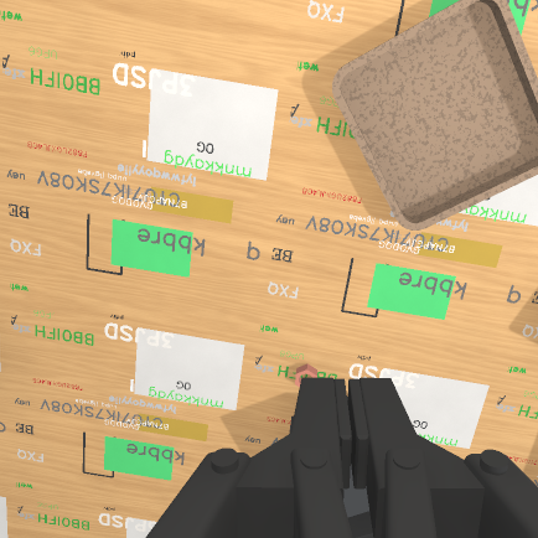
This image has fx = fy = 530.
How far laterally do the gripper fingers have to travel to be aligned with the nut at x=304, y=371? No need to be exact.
Left by 1 cm
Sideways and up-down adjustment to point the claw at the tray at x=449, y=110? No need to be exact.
Right by 8 cm; up by 5 cm
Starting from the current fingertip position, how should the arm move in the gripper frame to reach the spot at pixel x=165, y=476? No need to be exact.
Left by 13 cm; down by 25 cm; forward by 26 cm
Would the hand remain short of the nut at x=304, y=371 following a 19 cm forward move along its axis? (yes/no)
Yes
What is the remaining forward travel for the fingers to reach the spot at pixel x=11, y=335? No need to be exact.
26 cm
